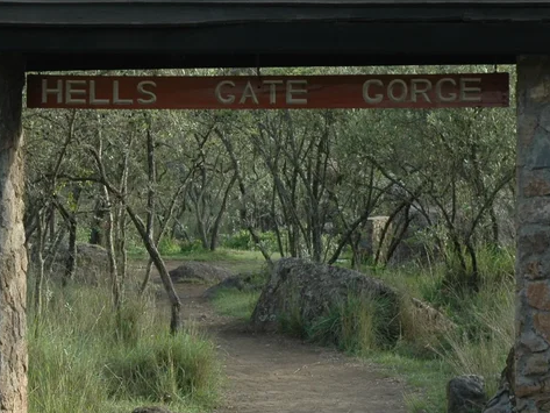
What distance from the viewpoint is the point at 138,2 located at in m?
7.75

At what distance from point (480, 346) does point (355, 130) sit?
25.0 feet

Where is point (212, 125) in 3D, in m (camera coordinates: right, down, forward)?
(-0.96, -1.24, 18.86)

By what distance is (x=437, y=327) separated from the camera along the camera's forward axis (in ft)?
53.0

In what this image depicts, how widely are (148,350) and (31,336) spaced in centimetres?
199

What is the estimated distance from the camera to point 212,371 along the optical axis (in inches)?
524

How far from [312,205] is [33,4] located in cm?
1403

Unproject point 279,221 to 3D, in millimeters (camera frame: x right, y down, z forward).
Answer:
(123, 409, 33364)

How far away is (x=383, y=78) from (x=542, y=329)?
6.22 ft

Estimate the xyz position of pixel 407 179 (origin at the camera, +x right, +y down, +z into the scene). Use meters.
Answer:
(2.18, -0.44, 20.46)

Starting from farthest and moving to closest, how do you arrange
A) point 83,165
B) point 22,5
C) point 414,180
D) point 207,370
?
1. point 414,180
2. point 83,165
3. point 207,370
4. point 22,5

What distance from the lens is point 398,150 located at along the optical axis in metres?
19.6

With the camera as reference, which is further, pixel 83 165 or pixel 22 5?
pixel 83 165

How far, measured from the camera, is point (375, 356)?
15763mm

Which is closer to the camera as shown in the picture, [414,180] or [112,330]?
[112,330]

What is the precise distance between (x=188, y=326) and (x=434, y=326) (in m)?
3.27

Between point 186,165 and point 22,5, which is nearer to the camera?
point 22,5

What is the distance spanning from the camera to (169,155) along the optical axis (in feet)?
63.8

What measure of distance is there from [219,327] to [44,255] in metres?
2.91

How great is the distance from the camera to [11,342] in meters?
7.77

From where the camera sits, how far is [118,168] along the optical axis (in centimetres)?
1644

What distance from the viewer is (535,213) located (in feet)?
25.0

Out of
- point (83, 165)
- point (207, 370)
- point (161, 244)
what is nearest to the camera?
point (207, 370)
